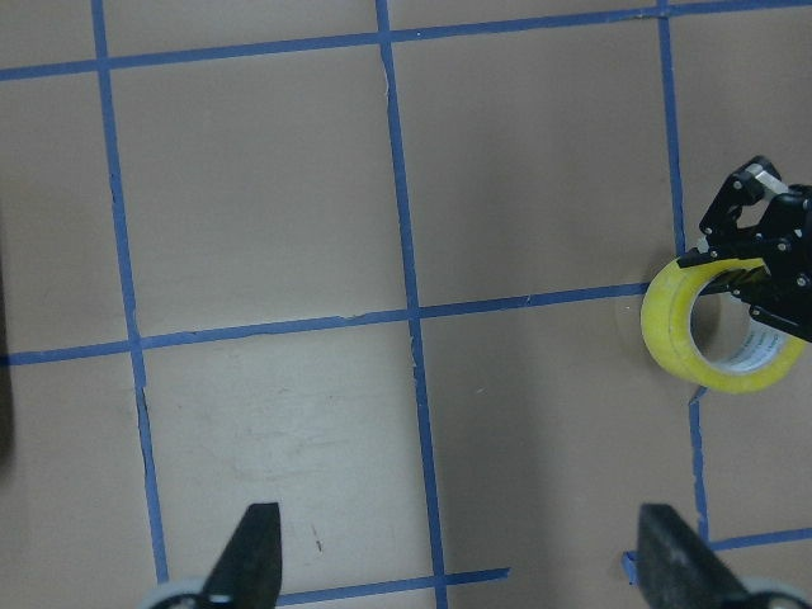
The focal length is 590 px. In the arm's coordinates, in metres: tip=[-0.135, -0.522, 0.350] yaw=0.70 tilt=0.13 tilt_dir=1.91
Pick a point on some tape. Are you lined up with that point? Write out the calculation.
Tape: at (768, 352)
Where the gripper would land: (408, 377)
Error right in the picture ~ 0.286 m
Error up in the picture ~ 0.019 m
Picture right, in the arm's axes = (cos(yaw), sin(yaw)) = (cos(0.70), sin(0.70)) = (0.765, 0.644)
Picture up, in the arm's axes = (-sin(yaw), cos(yaw)) = (-0.644, 0.765)
Move = error right * picture right + error up * picture up = 0.286 * (0.765, 0.644) + 0.019 * (-0.644, 0.765) = (0.207, 0.199) m
Goal = tip + move = (-0.135, -0.522) + (0.207, 0.199) = (0.072, -0.323) m
Length of the move = sqrt(0.207**2 + 0.199**2) = 0.287 m
Lined up (within 0.02 m)? 0.287 >= 0.02, so no
